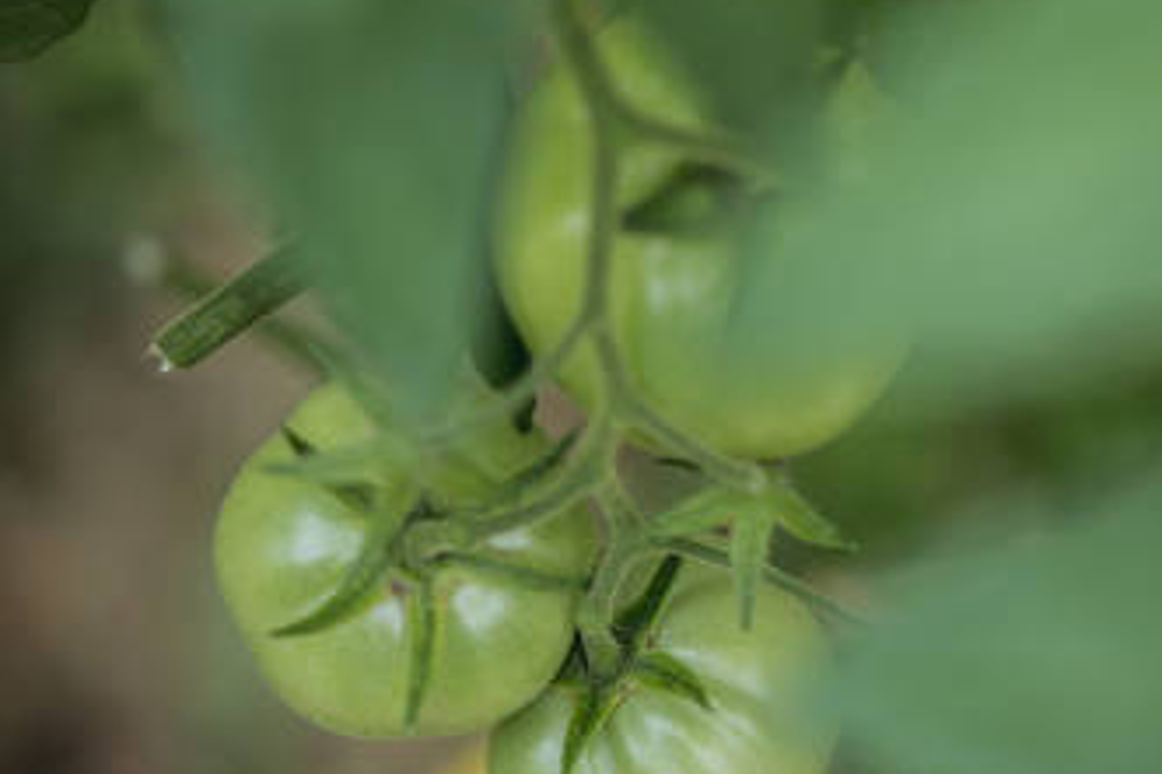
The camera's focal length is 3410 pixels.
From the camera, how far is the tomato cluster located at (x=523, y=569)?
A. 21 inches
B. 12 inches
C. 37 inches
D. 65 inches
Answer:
A.
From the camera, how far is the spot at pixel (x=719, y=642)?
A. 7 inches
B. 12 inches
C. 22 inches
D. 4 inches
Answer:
C.
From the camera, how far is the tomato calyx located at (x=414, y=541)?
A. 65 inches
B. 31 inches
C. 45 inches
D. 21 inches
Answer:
D.
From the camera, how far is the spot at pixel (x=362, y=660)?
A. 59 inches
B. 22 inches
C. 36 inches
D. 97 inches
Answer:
B.
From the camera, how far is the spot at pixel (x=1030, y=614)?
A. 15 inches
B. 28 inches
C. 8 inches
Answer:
A.
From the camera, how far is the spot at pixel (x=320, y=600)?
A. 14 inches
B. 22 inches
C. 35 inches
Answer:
B.
